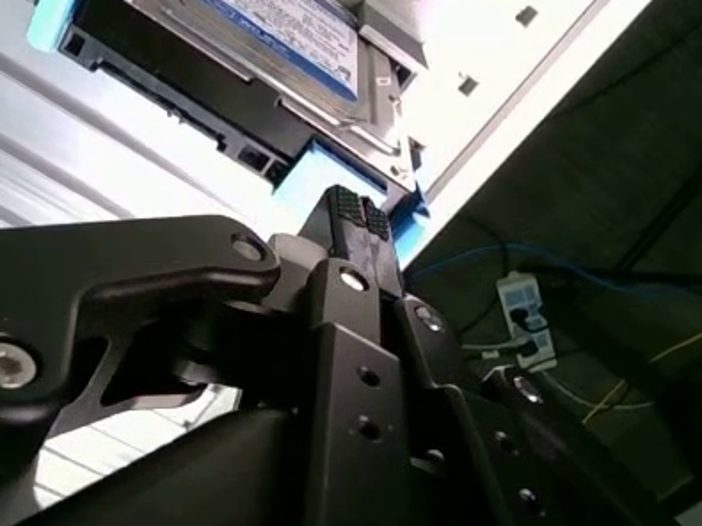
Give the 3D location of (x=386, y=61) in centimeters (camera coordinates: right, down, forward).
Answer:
(1.4, -8.1, 28.7)

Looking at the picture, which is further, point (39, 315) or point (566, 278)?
point (566, 278)

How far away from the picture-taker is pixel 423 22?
320 mm

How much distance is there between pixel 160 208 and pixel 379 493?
0.322m

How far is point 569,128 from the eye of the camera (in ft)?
3.990

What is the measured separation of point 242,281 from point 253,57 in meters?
0.105

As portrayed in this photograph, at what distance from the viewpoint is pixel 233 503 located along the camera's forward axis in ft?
0.240

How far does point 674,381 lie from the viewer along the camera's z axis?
1.485 m

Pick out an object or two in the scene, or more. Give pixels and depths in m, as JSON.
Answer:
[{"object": "disk", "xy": [247, 15], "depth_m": 0.218}]

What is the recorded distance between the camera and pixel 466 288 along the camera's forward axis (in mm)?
1383

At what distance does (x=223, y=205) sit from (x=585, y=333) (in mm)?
1157

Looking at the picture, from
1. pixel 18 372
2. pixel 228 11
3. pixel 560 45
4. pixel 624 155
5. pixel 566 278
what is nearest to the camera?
pixel 18 372

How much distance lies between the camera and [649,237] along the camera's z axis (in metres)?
1.309

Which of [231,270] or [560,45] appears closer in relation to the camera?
[231,270]

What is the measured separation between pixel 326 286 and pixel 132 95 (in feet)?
0.866

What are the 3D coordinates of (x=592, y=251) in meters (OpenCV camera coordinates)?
(0.444, -0.020, 1.332)

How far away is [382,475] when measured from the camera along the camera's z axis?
8.0 centimetres

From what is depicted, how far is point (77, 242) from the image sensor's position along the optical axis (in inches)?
3.59
